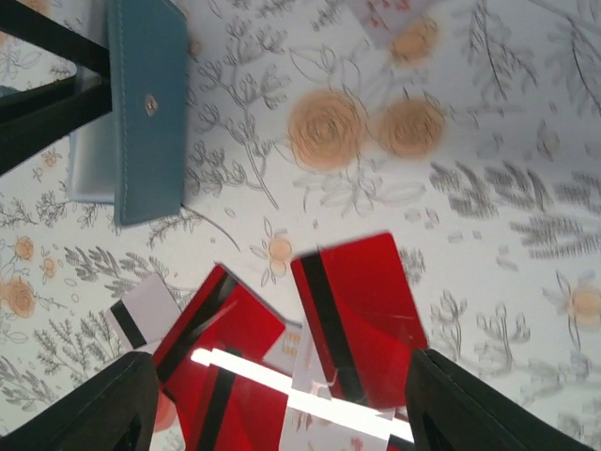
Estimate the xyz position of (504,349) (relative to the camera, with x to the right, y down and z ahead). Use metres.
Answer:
(0.091, 0.056, 0.185)

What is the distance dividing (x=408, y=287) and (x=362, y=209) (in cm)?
4.4

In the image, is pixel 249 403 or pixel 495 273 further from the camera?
pixel 249 403

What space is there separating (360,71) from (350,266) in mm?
94

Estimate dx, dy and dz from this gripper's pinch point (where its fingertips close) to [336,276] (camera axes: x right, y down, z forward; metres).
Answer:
(0.021, -0.009, 0.111)

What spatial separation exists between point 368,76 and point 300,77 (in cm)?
3.4

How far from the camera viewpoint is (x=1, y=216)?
28.4cm

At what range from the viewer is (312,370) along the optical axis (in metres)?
0.213

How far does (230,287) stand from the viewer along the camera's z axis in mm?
225

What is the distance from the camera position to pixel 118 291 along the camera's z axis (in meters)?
0.254

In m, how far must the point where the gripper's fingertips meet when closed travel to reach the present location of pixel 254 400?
0.147

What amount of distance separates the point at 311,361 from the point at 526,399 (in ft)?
0.327

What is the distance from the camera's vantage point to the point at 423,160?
0.189 metres

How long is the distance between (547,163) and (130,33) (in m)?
0.184

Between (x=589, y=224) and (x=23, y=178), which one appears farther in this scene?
(x=23, y=178)

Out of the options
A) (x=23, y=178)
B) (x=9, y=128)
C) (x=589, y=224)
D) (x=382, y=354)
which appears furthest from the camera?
(x=23, y=178)

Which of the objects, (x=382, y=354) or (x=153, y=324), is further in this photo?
(x=153, y=324)

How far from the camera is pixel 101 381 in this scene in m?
0.073

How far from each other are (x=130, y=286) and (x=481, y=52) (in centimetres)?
23.0

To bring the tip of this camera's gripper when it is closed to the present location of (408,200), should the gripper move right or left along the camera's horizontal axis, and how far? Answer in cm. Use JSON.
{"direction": "right", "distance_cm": 5.4}

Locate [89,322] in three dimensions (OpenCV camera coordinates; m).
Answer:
(-0.144, 0.066, 0.265)

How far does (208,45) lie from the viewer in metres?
0.218

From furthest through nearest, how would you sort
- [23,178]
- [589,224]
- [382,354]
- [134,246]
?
[23,178] > [134,246] > [382,354] > [589,224]

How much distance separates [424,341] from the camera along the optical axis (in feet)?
0.641

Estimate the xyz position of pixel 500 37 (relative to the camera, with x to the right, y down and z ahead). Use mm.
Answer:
(84, -80, 175)

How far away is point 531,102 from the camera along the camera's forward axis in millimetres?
173

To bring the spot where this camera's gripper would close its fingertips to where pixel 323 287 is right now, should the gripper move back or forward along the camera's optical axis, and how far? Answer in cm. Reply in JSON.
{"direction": "forward", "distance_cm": 11.3}
